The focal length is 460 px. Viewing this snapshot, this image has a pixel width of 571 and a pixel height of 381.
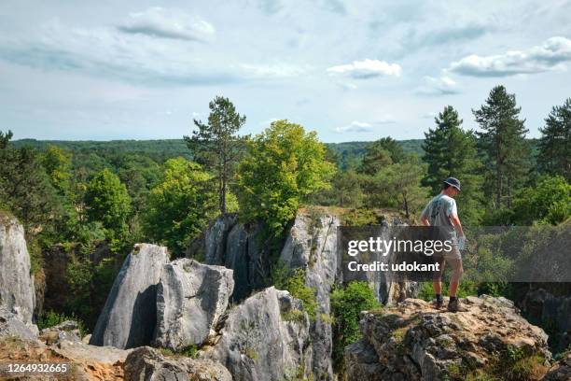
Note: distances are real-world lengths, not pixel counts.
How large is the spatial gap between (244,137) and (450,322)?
34730mm

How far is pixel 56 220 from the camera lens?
48.1 metres

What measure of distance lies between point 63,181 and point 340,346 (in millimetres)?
58795

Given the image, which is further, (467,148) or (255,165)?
(467,148)

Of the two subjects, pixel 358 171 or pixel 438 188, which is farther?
pixel 358 171

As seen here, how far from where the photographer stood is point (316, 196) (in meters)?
49.6

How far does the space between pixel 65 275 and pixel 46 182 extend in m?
11.7

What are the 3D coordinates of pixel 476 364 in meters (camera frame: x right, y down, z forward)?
(3.61, 3.29, 8.70)

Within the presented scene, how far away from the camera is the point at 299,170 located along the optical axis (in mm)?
34844

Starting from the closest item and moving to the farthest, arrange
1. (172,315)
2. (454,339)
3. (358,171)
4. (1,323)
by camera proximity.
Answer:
(454,339) → (1,323) → (172,315) → (358,171)

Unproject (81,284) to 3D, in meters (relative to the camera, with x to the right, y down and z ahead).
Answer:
(-18.85, 8.67, 42.50)

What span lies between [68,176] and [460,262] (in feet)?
253

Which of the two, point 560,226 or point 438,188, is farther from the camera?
point 438,188

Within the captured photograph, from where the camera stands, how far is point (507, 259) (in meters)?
34.6

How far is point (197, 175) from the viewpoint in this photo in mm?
42438

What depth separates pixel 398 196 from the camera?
123 feet

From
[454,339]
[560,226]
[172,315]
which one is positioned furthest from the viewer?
[560,226]

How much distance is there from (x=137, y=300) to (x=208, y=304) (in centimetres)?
462

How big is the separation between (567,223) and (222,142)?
28.5m

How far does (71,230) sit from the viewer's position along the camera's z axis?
47750 mm

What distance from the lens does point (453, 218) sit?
9523 mm

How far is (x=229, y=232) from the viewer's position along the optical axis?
3659cm

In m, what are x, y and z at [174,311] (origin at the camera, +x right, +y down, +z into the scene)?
(-5.98, 6.54, 24.88)
